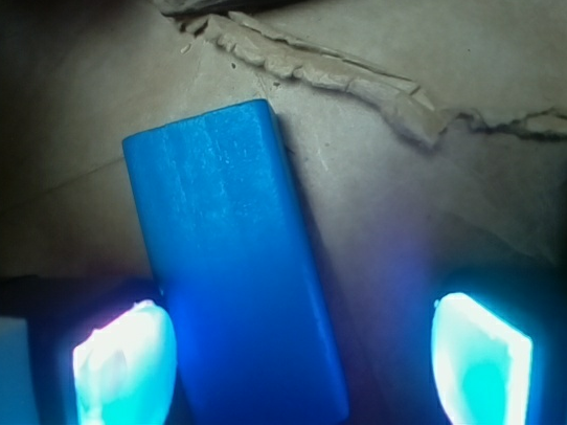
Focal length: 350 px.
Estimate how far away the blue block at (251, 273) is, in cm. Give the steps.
Real span ≈ 3.3 cm
Opposite edges: (164, 297), (313, 257)
Apparent span = √((313 − 164)² + (297 − 257)²) = 154 px
Distance from the camera = focal length × real span ÷ apparent span = 350 × 3.3 ÷ 154 = 7.5 cm
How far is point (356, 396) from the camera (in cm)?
8.2
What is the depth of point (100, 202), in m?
0.086
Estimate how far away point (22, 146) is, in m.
0.088
